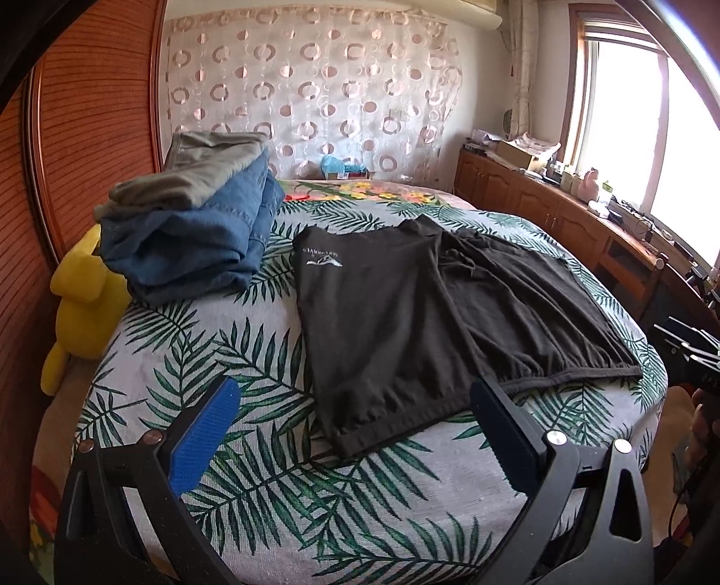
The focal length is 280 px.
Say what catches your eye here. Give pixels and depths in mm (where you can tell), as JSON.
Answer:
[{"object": "leaf-print bedspread", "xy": [279, 477], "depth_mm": 126}, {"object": "yellow plush toy", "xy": [85, 296]}, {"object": "wooden wardrobe", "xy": [90, 112]}]

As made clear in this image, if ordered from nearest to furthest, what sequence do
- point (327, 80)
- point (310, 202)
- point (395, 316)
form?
point (395, 316) < point (310, 202) < point (327, 80)

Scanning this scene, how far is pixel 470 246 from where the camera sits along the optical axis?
0.312 m

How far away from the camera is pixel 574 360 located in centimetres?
19.5

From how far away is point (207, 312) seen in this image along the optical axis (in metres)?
0.218

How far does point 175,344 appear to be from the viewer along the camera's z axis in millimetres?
188

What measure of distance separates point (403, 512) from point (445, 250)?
27.7cm

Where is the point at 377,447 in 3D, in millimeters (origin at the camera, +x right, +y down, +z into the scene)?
(14, 84, 147)

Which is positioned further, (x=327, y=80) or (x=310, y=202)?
(x=327, y=80)

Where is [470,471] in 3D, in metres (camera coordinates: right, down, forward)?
(0.071, 0.101, 0.134)

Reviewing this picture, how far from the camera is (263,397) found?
16.6cm

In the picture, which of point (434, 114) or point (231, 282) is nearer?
point (231, 282)

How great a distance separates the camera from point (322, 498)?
0.394 feet

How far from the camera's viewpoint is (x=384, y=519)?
11.3 centimetres

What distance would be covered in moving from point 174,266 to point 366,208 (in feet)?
0.990

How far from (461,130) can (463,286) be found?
2154 millimetres

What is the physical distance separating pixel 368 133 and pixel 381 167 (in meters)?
0.281

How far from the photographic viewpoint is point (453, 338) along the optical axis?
0.680 ft
